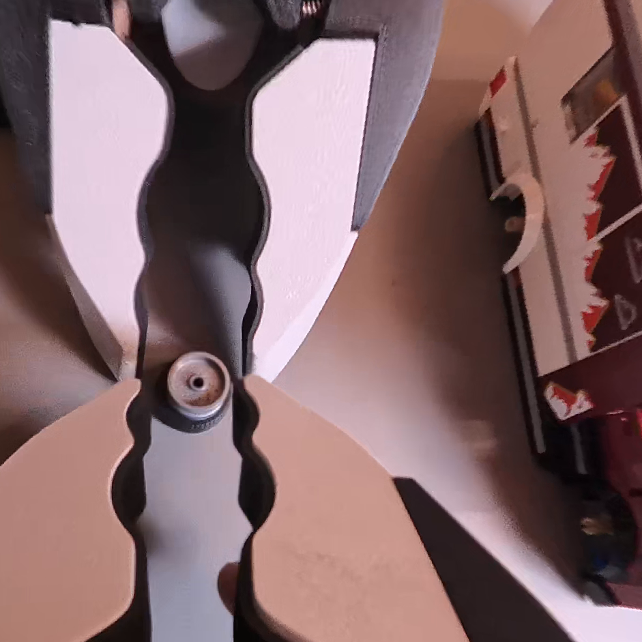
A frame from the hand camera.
[INFO] the spot at pixel (x=625, y=384) range from camera: 6.8 inches.
[INFO] the spot at pixel (x=561, y=204)–the spot at pixel (x=479, y=590) distance: 6.0 inches.
[INFO] the spot at pixel (x=479, y=590) depth: 3.0 inches.
[INFO] viewer distance to the spot at pixel (x=348, y=258): 8.2 inches.
[INFO] farther from lens, the spot at pixel (x=561, y=204) or the spot at pixel (x=5, y=78): The spot at pixel (x=561, y=204).
[INFO] depth of the spot at pixel (x=25, y=312): 6.4 inches.
[INFO] the spot at pixel (x=348, y=258) to the spot at pixel (x=483, y=484) straight line: 3.5 inches.
[INFO] distance from the spot at pixel (x=25, y=312) to the spot at pixel (x=5, y=78): 2.7 inches.
